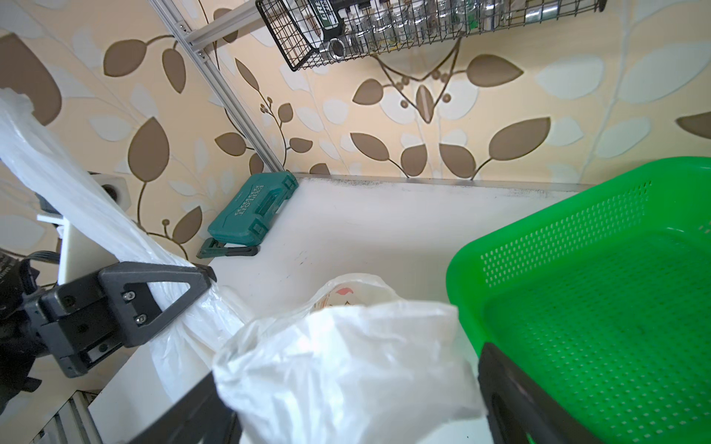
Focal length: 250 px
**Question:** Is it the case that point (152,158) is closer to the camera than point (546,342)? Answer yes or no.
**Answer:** no

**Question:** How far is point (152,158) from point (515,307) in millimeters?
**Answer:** 855 mm

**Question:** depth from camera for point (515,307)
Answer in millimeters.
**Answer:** 363 mm

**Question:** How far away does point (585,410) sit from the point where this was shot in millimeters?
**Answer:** 274 mm

